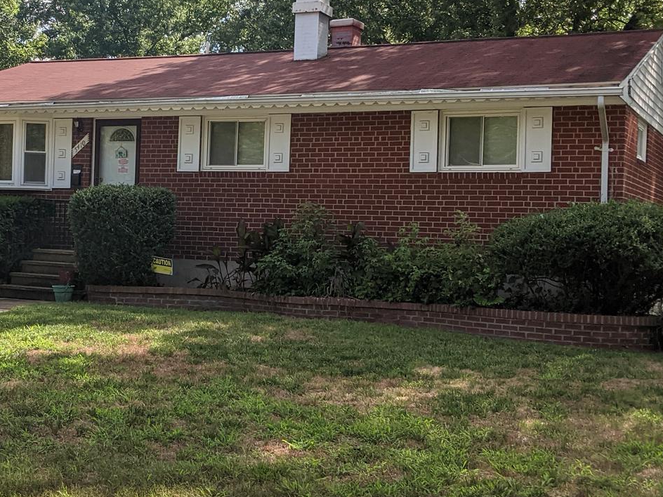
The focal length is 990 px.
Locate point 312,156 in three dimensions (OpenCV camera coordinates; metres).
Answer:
(-0.33, -1.52, 16.33)

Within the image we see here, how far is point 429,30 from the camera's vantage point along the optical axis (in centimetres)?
2682

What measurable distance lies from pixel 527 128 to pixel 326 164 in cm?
322

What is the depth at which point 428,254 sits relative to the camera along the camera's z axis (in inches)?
547

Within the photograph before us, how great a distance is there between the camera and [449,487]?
6.26m

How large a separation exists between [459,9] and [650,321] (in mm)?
16088

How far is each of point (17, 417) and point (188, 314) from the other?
5.89 m

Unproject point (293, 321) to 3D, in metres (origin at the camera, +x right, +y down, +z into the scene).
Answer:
(-0.49, 0.91, 12.49)

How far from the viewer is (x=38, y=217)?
17.4 m

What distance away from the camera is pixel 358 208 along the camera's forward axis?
16.0 meters

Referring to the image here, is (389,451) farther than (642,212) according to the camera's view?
No

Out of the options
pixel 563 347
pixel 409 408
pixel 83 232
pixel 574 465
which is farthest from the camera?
pixel 83 232

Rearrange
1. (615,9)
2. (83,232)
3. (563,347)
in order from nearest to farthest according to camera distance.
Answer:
(563,347)
(83,232)
(615,9)

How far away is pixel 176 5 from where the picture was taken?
3711 centimetres

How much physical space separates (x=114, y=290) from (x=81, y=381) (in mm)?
6903

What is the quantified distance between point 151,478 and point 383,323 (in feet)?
25.0

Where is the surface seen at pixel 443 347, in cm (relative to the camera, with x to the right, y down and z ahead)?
(121, 108, 1122)

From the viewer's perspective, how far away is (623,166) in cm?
1511

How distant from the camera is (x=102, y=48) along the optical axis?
37.5 meters

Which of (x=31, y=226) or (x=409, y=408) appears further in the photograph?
(x=31, y=226)

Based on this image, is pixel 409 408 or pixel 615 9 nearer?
pixel 409 408

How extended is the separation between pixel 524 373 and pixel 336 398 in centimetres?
239

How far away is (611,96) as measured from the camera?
1421cm
